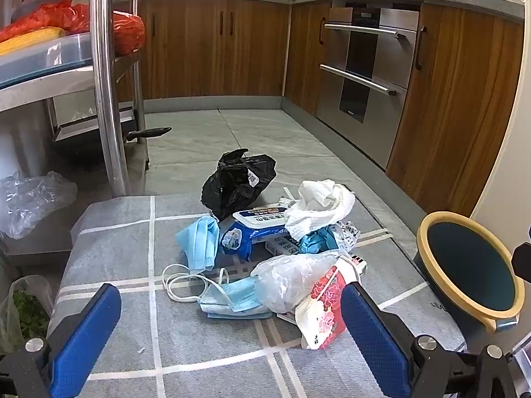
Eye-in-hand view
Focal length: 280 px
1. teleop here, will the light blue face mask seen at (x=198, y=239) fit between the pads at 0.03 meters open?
No
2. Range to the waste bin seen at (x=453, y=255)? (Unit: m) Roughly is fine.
0.43 meters or so.
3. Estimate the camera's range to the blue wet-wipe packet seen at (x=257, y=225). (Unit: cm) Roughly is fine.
34 centimeters from the camera.
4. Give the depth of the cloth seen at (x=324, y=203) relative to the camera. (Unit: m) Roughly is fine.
The camera is 0.32 meters from the cloth seen at (x=324, y=203).
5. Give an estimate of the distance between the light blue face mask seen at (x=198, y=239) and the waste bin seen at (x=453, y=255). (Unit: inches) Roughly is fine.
Estimated: 21 inches.
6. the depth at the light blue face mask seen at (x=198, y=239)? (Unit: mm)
It's roughly 329 millimeters from the lens.
